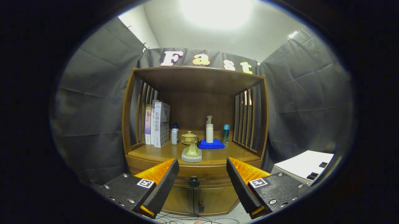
the white pump bottle at (209,129) depth estimate (millimetres) ... 575
the small dark knob at (193,181) depth estimate (millimetres) ... 276
viewer distance to the cabinet at (195,124) (millimetres) ... 654
distance from camera to the blue cap at (175,135) (millimetres) ... 516
closest to lens, the grey block at (192,155) or the blue cloth at (211,144) ... grey block
closer to viewer the teal bottle at (226,133) vs the spot at (142,88) ... spot at (142,88)
